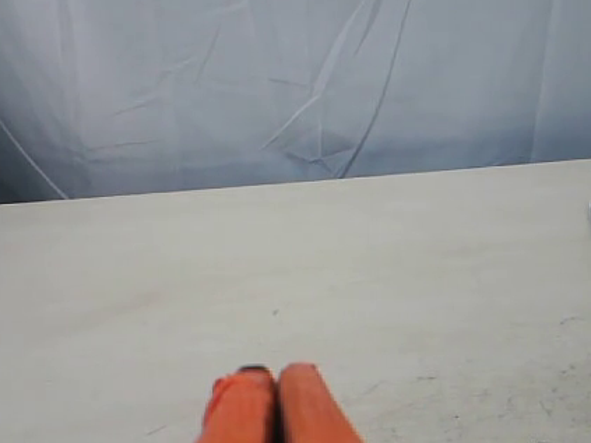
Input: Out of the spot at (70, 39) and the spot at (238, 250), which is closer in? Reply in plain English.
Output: Of the spot at (70, 39) and the spot at (238, 250), the shallower in depth is the spot at (238, 250).
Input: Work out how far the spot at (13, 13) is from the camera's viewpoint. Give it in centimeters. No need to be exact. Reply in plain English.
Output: The camera is separated from the spot at (13, 13) by 65 centimeters.
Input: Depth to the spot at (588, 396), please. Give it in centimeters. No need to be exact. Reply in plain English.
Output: Seen from the camera, the spot at (588, 396) lies at a depth of 41 centimeters.
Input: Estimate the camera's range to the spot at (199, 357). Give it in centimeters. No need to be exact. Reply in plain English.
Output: The picture puts the spot at (199, 357) at a depth of 44 centimeters.
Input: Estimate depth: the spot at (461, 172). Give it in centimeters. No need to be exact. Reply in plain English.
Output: The spot at (461, 172) is at a depth of 72 centimeters.
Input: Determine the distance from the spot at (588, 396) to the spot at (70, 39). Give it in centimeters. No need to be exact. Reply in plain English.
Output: The spot at (588, 396) and the spot at (70, 39) are 54 centimeters apart.
